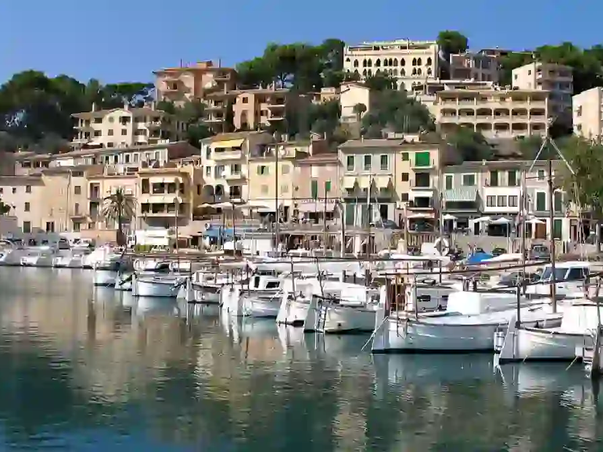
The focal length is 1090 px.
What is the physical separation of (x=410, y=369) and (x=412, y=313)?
3.90m

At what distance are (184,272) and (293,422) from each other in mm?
39072

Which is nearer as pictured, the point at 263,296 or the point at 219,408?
the point at 219,408

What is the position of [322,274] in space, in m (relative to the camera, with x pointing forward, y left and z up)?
(49.19, -0.94, -2.19)

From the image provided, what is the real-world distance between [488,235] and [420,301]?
35.7 metres

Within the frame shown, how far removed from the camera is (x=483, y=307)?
125 feet

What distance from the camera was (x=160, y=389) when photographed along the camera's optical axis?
29162 millimetres

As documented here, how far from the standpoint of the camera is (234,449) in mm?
22424

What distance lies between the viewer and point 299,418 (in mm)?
25531

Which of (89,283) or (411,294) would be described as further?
(89,283)

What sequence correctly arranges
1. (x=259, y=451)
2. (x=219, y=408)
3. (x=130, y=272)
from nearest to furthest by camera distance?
(x=259, y=451)
(x=219, y=408)
(x=130, y=272)

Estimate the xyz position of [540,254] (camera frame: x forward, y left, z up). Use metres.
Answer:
(62.95, -13.85, -1.68)

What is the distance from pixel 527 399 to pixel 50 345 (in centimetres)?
1829

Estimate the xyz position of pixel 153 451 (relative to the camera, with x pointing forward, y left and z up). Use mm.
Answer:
(22239, 3030, -4614)

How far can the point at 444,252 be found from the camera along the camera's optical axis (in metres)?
64.5

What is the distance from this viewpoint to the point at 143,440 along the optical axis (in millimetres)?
23146

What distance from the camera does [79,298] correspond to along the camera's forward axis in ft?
196

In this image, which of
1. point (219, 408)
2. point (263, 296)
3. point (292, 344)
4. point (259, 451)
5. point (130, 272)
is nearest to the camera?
point (259, 451)

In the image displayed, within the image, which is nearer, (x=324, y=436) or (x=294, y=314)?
(x=324, y=436)

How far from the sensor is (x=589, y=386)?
96.0 ft

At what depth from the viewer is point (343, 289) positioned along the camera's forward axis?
148 ft

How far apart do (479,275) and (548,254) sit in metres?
14.6

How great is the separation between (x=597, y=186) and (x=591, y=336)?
39.5m
